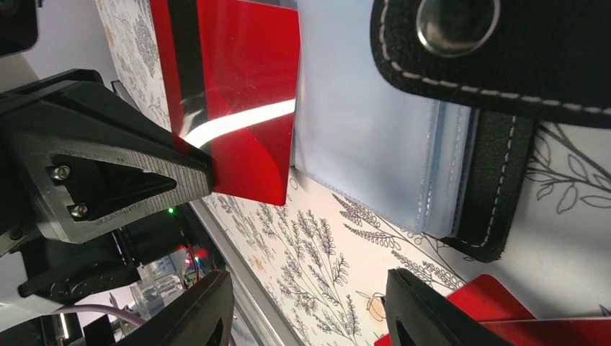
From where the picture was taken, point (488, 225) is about 8 centimeters away.
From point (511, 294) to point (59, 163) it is 17 centimeters.
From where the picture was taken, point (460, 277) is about 9 centimeters away.
